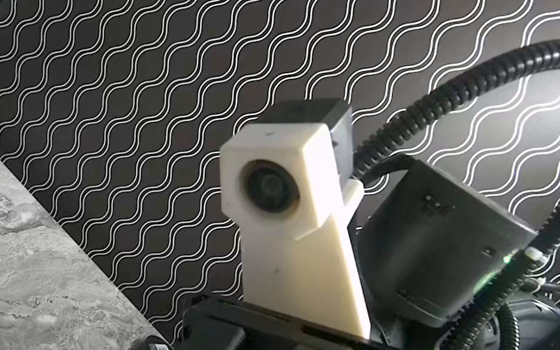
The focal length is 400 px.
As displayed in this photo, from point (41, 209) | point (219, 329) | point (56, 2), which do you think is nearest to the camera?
point (219, 329)

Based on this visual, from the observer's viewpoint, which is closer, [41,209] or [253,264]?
[253,264]

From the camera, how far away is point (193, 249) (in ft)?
2.230

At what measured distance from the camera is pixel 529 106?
709 mm

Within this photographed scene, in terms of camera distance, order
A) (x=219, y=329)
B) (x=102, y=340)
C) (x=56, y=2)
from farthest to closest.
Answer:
(x=56, y=2) → (x=102, y=340) → (x=219, y=329)

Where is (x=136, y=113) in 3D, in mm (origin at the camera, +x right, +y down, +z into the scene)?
(-250, -103, 661)

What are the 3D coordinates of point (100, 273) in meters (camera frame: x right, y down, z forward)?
(-0.302, 0.156, 0.613)

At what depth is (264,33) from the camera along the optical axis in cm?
66.7

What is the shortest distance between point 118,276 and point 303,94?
0.436m

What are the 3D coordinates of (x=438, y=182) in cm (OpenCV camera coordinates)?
(6.7, 0.4, 21.0)

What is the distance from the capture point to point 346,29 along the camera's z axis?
673 mm

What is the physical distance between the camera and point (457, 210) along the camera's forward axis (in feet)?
0.670

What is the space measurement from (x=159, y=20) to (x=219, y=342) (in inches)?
24.44

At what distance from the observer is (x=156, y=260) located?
0.677m

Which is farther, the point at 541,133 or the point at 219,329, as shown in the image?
the point at 541,133

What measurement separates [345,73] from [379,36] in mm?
66

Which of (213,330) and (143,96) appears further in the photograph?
(143,96)

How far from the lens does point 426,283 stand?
8.21 inches

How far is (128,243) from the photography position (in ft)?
2.205

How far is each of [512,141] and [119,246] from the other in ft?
2.067

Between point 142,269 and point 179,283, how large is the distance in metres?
0.072

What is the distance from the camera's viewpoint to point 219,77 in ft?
2.189

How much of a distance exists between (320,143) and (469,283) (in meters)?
0.117
